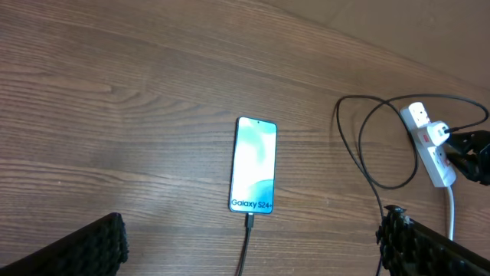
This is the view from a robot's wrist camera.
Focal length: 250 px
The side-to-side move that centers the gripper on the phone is 15 millimetres to the right.
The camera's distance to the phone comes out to 422 millimetres.
